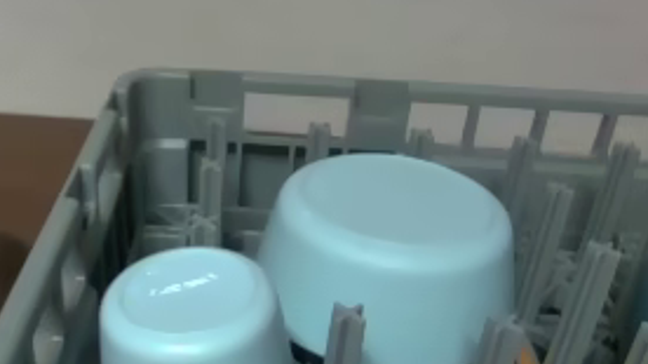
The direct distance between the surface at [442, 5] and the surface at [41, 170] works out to 32 cm.
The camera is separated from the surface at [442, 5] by 59 cm.
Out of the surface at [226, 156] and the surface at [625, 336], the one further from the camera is the surface at [226, 156].
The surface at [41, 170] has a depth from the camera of 52 cm.
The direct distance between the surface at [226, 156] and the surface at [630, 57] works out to 33 cm.
